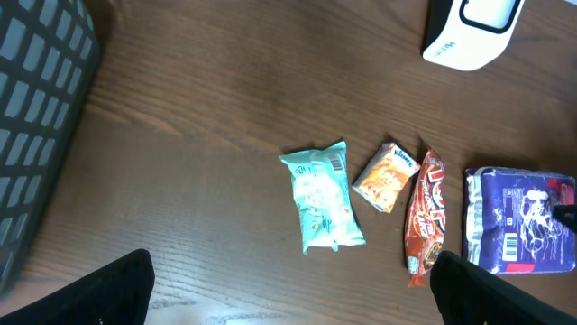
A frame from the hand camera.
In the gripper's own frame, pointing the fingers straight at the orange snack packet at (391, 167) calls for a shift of 12.0 cm right and 8.7 cm down.
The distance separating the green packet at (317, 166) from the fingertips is 24.9 cm.
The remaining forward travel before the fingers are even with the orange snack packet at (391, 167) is 24.2 cm.
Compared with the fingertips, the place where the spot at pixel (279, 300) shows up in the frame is lower.
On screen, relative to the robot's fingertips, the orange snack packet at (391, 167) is higher.
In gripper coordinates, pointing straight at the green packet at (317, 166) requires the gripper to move down.
